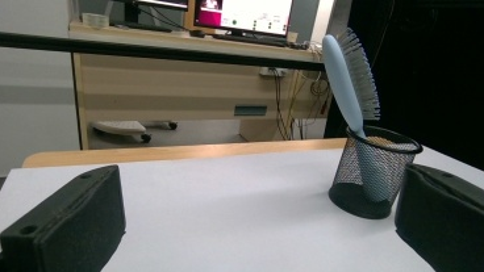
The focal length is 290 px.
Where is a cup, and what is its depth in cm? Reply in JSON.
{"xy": [376, 155], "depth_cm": 33.1}
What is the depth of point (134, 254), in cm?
25.9
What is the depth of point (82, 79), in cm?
127.1
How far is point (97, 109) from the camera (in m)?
1.36
